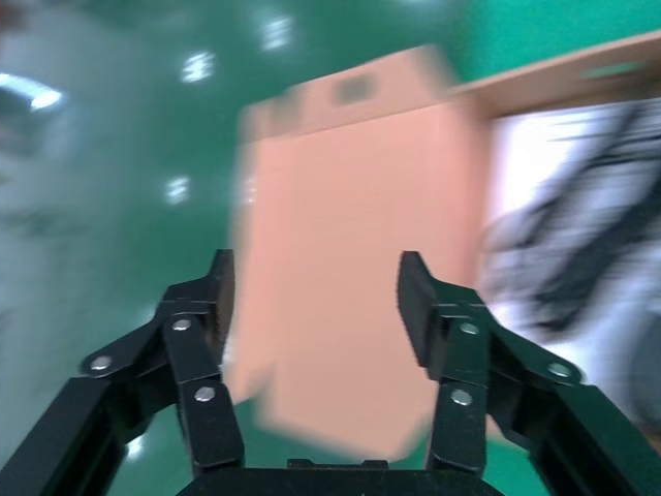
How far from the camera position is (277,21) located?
0.522 m

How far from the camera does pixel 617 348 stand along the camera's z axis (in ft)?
0.948

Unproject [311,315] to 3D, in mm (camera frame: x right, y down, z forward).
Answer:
(-18, 63, 418)

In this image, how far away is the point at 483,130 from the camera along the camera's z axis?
1.136 feet

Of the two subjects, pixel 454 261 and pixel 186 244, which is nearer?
pixel 454 261

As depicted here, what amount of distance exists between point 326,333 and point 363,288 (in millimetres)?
57

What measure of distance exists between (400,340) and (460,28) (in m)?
0.255

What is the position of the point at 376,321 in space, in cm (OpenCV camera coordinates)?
(3.7, 6.0, 37.1)

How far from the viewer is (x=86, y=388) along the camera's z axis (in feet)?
0.303

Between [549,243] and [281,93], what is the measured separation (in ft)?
1.077

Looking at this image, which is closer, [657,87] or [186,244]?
[657,87]

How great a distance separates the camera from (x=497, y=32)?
35.3cm

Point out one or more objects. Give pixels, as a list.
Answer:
- lid [358, 257]

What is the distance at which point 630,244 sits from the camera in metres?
0.289

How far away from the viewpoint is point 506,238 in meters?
0.335

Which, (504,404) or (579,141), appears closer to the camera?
(504,404)

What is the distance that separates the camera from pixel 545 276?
31.7 cm

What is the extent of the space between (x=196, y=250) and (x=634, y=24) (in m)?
0.497
